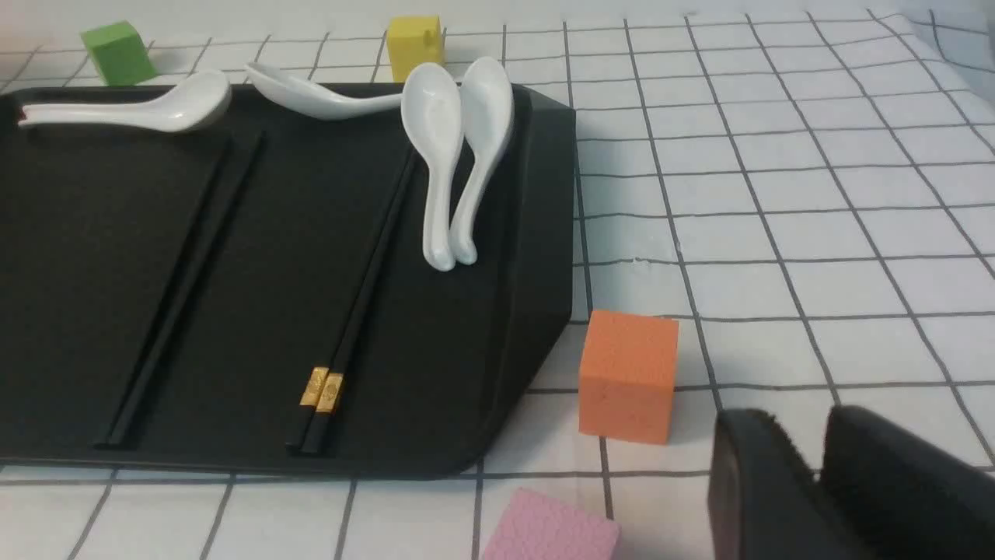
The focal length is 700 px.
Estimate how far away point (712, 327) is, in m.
0.33
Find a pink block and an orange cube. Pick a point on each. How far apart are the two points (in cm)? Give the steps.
Pink block: at (551, 529), depth ~ 22.6 cm
Orange cube: at (627, 372), depth ~ 26.4 cm
Difference across the image ~ 5.5 cm
Depth difference = 26.4 - 22.6 = 3.8 cm
Total distance = sqrt(difference across the image**2 + depth difference**2) = sqrt(5.5**2 + 3.8**2) = 6.7 cm
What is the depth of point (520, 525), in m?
0.23
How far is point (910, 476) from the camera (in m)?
0.10
